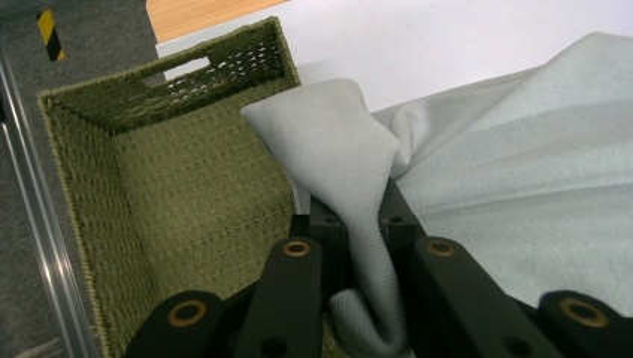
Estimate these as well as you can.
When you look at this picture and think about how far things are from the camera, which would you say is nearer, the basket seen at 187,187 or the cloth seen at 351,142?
Going with the cloth.

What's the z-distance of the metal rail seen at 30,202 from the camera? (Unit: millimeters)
The metal rail seen at 30,202 sits about 1061 mm away.

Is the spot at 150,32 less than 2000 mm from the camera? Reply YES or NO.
YES.

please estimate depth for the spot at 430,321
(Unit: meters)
Close to 0.064 m.

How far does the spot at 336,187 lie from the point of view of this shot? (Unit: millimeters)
Its depth is about 92 mm.

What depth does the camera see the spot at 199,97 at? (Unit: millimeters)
That's 421 mm.

